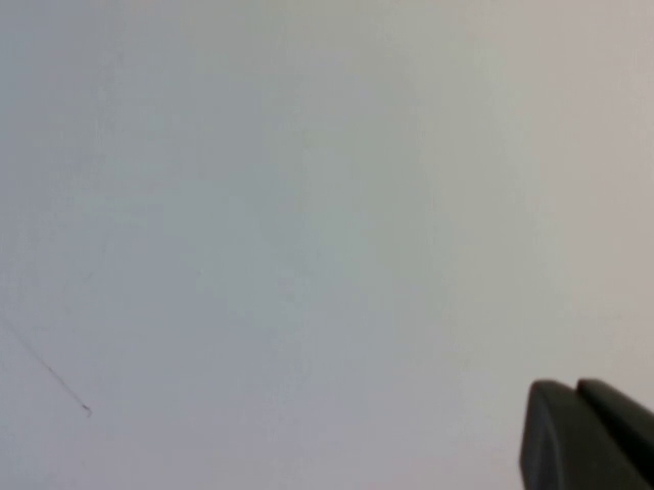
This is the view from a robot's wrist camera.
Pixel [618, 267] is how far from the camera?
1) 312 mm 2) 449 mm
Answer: 2
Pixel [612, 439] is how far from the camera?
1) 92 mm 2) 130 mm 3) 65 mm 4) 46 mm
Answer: 1
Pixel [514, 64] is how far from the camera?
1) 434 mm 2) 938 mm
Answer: 1
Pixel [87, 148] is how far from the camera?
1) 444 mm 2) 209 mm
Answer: 1
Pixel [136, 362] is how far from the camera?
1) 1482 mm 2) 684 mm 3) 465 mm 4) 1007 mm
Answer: 3
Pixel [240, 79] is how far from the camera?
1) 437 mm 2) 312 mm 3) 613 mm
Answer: 1
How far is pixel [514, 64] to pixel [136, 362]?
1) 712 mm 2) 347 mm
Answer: 2
